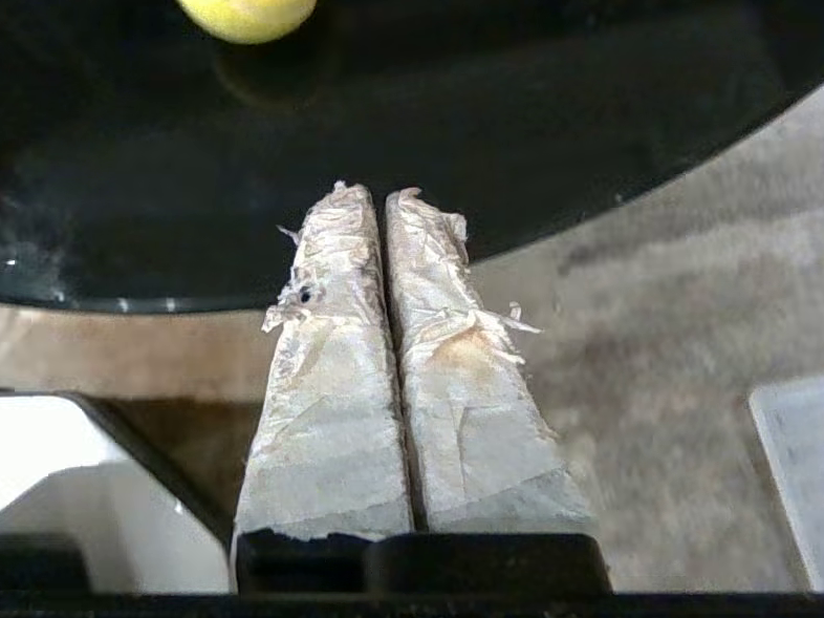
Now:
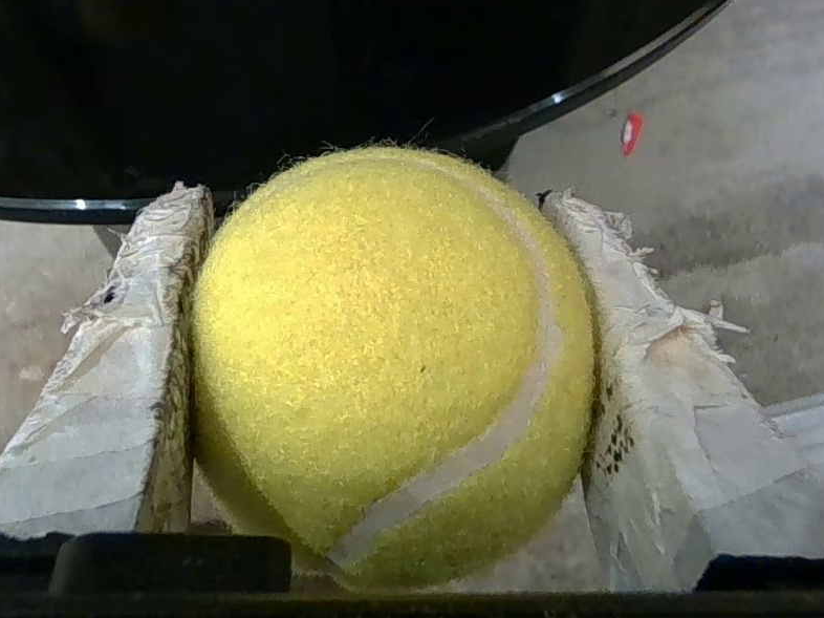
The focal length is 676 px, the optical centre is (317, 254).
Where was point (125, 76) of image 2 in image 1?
[107, 113]
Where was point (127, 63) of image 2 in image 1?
[108, 94]
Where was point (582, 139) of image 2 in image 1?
hidden
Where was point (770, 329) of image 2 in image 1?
[807, 293]
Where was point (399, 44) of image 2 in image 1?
[449, 86]
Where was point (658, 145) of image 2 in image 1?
hidden
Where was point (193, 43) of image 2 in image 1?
[189, 69]
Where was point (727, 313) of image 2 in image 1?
[764, 273]
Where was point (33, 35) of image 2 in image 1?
out of view
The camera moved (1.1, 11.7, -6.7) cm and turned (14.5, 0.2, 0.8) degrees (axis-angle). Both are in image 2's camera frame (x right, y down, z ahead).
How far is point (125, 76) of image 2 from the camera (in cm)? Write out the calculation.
Match in image 1: (107, 113)
Lens distortion: small
With the camera's turn undone = (107, 113) rotated by (-14.5, -0.2, -0.8) degrees = (108, 289)
Parallax in y = 289 - 76 = 213 px
Pixels from centre = 289 - 254 = 35 px
Depth = (focal length × move down - pixels from centre × move ahead) / parallax = (676 × 11.7 - 35 × (-6.7)) / 213 = (7909.2 - (-234.5)) / 213 = 8143.7 / 213 = 38.2 cm
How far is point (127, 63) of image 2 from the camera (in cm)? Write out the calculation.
Match in image 1: (108, 94)
Lens distortion: small
With the camera's turn undone = (108, 94) rotated by (-14.5, -0.2, -0.8) degrees = (110, 271)
Parallax in y = 271 - 63 = 208 px
Pixels from centre = 271 - 254 = 17 px
Depth = (focal length × move down - pixels from centre × move ahead) / parallax = (676 × 11.7 - 17 × (-6.7)) / 208 = (7909.2 - (-113.9)) / 208 = 8023.1 / 208 = 38.6 cm
